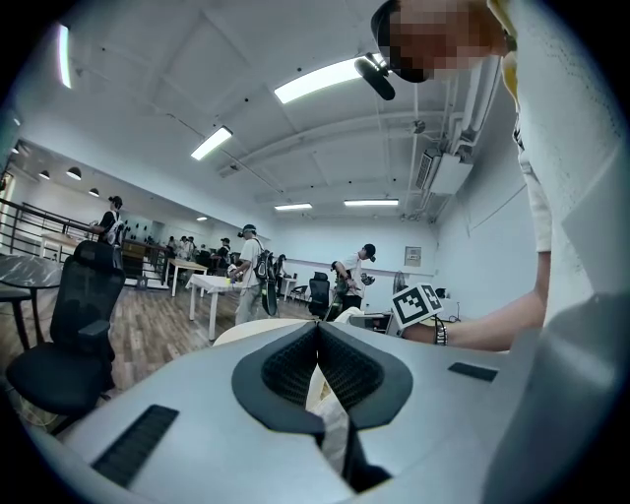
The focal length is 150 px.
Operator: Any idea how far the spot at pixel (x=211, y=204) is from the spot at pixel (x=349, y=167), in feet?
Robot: I'd say 15.1 feet.
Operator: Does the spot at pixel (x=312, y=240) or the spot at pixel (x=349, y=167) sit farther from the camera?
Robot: Farther: the spot at pixel (x=312, y=240)
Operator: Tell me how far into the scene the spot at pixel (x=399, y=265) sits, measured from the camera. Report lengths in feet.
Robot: 15.2 feet or so.
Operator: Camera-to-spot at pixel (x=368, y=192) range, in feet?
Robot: The spot at pixel (x=368, y=192) sits about 14.0 feet away.
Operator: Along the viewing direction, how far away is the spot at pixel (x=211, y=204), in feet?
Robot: I'd estimate 14.3 feet.
